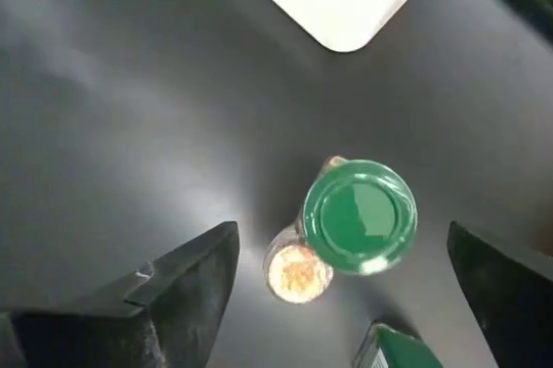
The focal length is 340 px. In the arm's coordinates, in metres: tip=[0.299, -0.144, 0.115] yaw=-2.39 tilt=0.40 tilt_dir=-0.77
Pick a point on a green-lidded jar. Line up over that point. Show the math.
Green-lidded jar: at (359, 217)
Where the gripper would land: (348, 232)
Error right in the image: about 0.005 m
Error up in the image: about 0.005 m
Image right, in the arm's axes = (cos(yaw), sin(yaw)) = (cos(-2.39), sin(-2.39)) = (-0.731, -0.683)
Image up, in the arm's axes = (-sin(yaw), cos(yaw)) = (0.683, -0.731)
Move = error right * image right + error up * image up = 0.005 * (-0.731, -0.683) + 0.005 * (0.683, -0.731) = (0.000, -0.007) m
New position = tip + move = (0.299, -0.144) + (0.000, -0.007) = (0.299, -0.151) m
Length of the move = sqrt(0.000^2 + (-0.007)^2) = 0.007 m
Already lined up (within 0.02 m)? 0.007 < 0.02, so yes
